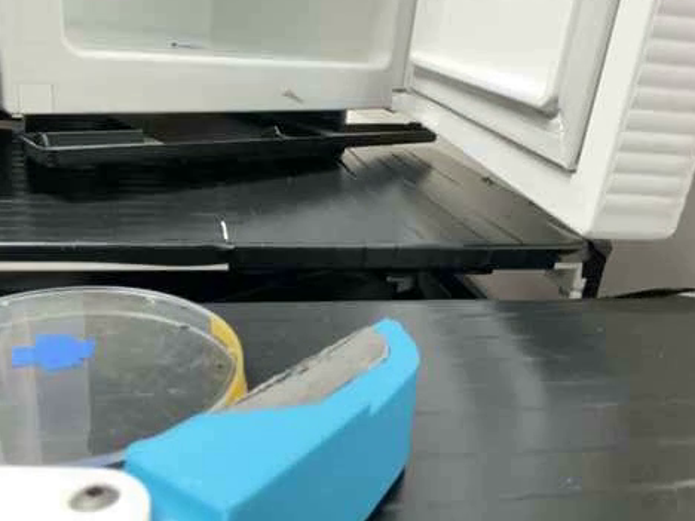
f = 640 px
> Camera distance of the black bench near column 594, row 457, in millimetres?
174 mm
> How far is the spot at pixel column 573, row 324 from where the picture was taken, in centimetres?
24.8 cm
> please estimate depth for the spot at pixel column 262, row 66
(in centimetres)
45.1 cm
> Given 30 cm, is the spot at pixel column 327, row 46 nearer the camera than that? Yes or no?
no
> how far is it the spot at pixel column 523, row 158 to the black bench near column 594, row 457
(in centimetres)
16.4 cm
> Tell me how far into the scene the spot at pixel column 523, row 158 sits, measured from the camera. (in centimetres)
30.4 cm
